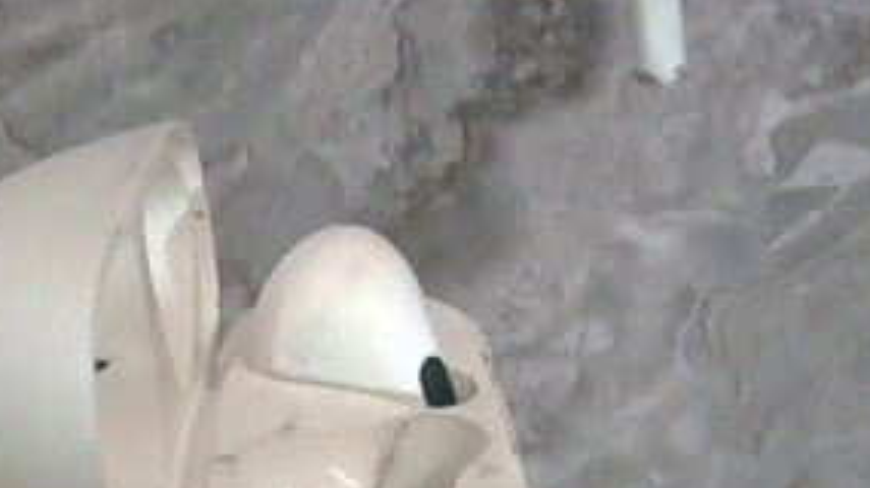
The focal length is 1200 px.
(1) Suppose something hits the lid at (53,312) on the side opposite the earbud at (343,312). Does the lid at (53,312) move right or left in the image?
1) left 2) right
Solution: 2) right
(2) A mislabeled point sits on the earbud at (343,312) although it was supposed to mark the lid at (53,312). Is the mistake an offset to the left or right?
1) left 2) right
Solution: 2) right
